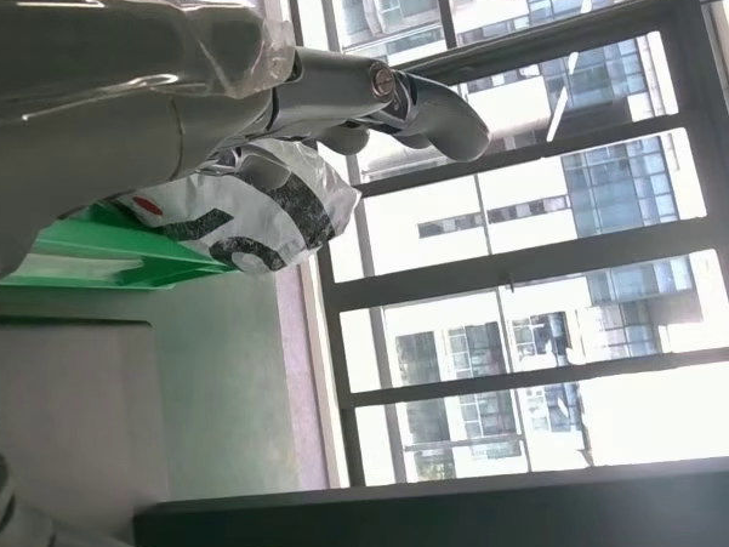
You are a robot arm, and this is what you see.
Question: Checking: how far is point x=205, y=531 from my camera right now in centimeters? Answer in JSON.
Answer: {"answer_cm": 37.8}

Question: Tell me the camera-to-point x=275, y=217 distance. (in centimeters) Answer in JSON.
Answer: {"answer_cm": 32.5}

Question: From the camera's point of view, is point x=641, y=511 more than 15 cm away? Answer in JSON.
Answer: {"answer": true}

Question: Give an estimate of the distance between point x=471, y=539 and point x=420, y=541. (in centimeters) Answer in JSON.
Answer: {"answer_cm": 3.3}

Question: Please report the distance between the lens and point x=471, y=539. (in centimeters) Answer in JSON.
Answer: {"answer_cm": 32.2}

